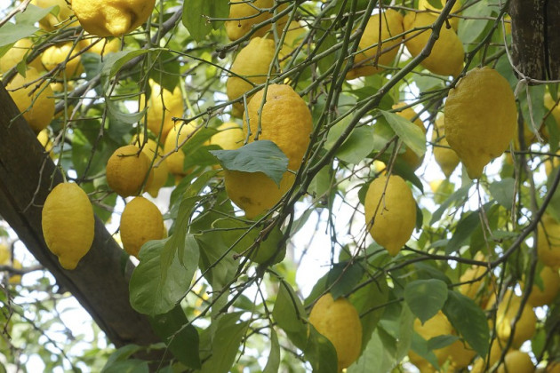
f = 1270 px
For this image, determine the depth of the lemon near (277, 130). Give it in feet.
3.9 ft.

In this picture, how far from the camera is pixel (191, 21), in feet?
4.7 ft.

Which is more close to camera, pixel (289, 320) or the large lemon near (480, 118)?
The large lemon near (480, 118).

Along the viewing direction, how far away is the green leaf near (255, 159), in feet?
3.6 ft.

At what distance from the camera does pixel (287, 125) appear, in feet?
3.9 ft.

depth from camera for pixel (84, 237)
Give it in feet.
4.4 ft.

